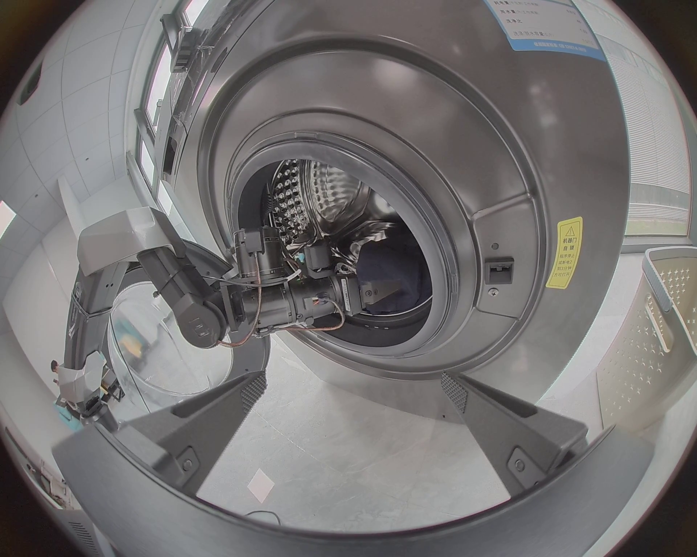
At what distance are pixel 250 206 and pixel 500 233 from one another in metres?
0.283

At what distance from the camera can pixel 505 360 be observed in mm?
159

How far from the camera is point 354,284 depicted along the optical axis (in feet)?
0.768

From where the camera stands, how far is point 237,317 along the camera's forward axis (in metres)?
0.194

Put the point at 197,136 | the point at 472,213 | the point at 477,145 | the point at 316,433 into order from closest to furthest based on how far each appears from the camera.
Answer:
the point at 477,145
the point at 472,213
the point at 197,136
the point at 316,433

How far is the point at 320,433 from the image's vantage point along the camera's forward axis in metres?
0.473

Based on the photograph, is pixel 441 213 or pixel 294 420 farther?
pixel 294 420

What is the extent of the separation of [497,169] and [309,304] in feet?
0.695

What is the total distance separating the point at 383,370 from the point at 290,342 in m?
0.276

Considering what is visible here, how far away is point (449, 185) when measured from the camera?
10.4cm

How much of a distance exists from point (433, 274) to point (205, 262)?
0.352 metres

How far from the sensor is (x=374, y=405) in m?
0.498

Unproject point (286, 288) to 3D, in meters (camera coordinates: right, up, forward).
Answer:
(-0.072, -0.011, 0.212)

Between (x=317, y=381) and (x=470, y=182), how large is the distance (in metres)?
0.739

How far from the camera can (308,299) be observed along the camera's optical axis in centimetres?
21.8

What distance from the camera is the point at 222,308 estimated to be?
188 millimetres

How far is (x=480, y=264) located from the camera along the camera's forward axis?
0.409 feet

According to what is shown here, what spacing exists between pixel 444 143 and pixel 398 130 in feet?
0.096

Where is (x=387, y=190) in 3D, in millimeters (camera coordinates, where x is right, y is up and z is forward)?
(26, 61, 122)

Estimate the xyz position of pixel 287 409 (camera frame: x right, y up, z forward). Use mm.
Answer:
(-225, -481, 584)

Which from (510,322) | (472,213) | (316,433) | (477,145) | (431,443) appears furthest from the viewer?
(316,433)

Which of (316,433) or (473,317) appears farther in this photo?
(316,433)
